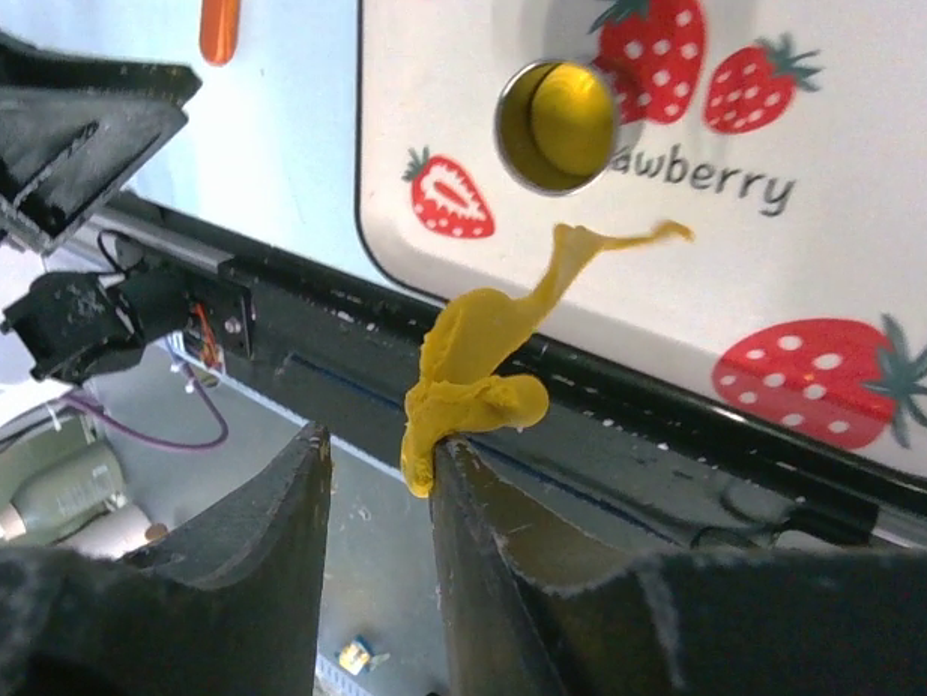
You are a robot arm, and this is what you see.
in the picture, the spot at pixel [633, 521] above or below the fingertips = below
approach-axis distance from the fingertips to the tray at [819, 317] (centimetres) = 10.9
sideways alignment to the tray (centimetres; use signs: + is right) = +19.3
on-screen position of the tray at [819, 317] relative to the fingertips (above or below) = above
